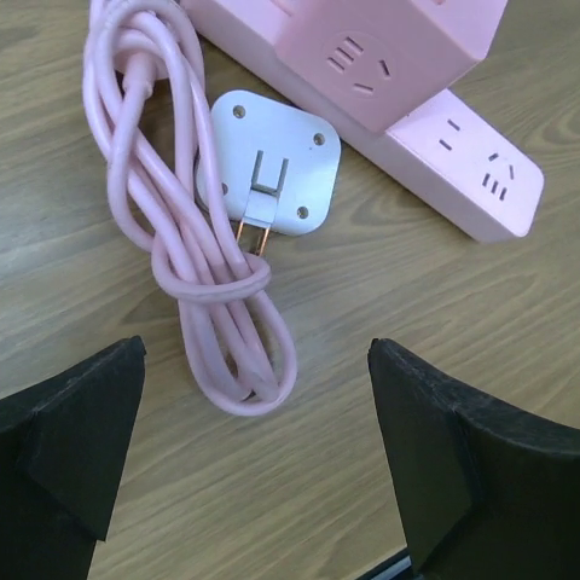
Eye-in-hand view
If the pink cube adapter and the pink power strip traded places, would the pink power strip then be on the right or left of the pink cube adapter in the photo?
left

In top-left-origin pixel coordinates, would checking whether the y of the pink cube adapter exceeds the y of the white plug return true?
no

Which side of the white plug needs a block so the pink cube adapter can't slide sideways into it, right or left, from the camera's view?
right

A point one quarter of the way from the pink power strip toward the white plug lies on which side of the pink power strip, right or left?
left

